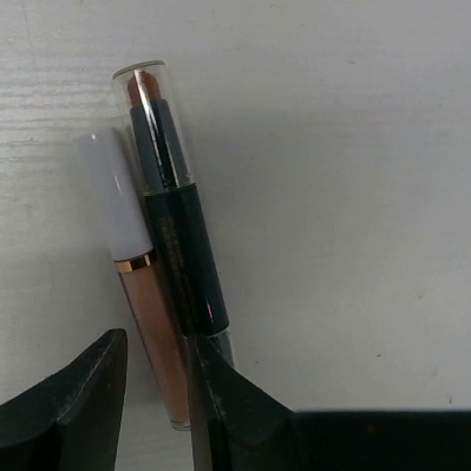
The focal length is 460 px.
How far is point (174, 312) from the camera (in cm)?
15.3
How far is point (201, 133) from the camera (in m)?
0.148
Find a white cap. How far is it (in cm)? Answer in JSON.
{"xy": [100, 148], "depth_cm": 14.2}
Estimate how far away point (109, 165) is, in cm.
14.3
